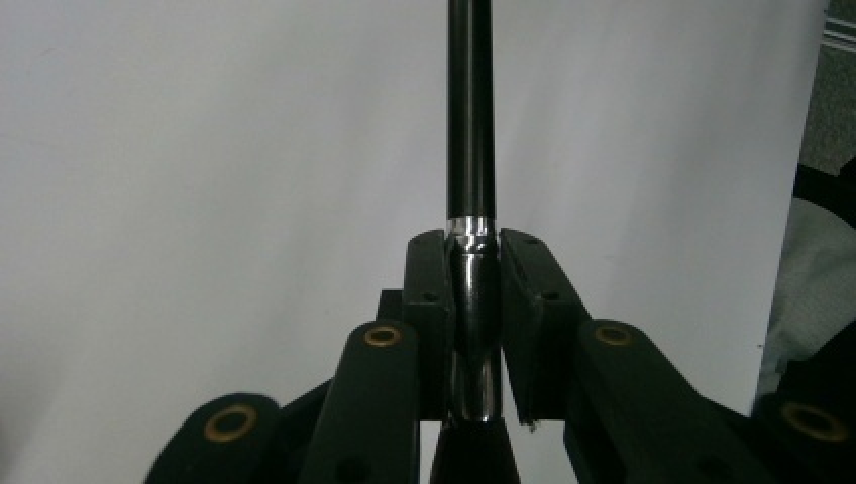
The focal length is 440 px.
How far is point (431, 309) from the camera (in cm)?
7.2
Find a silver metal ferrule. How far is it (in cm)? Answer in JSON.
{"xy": [471, 236], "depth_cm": 8.7}
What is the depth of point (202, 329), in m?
0.202
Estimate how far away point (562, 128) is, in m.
0.227
